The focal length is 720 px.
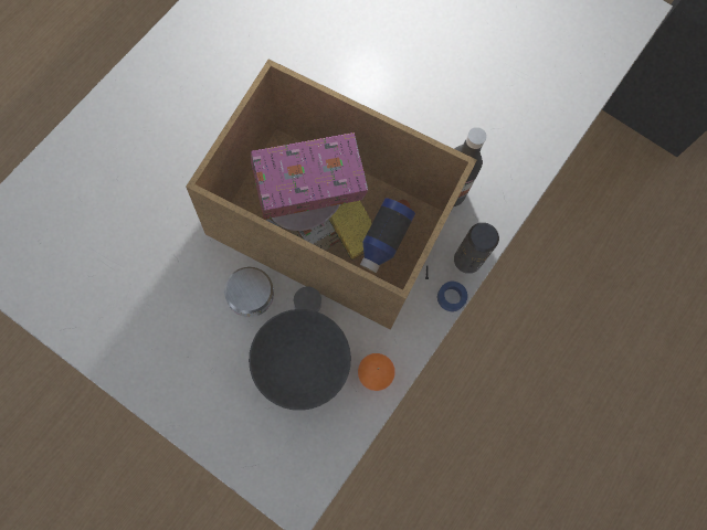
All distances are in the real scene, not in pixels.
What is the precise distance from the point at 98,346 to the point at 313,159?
0.498m

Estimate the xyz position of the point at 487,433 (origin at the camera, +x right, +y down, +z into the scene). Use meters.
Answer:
(0.389, 0.488, 2.089)

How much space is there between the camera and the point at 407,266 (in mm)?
1321

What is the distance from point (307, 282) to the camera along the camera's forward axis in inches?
49.99

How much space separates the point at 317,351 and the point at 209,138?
1.515ft

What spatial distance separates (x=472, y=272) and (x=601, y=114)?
137.2cm

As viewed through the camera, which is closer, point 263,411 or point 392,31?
point 263,411

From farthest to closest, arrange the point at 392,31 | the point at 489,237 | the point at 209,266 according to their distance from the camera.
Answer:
1. the point at 392,31
2. the point at 209,266
3. the point at 489,237

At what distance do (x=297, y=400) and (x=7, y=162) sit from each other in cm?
153.0

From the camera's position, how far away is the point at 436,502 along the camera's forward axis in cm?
202.4

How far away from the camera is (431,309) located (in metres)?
1.303

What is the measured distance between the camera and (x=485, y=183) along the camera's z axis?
138.3cm

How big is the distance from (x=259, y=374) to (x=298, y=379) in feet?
0.244

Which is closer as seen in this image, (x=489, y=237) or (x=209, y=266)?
(x=489, y=237)

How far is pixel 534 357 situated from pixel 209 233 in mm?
1225

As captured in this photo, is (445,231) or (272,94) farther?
(445,231)

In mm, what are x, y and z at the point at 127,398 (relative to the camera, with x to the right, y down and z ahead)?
(-384, 226, 1226)

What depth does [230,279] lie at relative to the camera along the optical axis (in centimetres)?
126.2

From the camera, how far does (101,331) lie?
4.124ft

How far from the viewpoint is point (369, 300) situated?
1184 millimetres

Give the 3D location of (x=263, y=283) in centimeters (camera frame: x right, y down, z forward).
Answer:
(-15.8, 3.2, 126.3)

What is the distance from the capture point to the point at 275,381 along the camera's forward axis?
48.70 inches

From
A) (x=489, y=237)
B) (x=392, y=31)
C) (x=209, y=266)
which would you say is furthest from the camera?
(x=392, y=31)
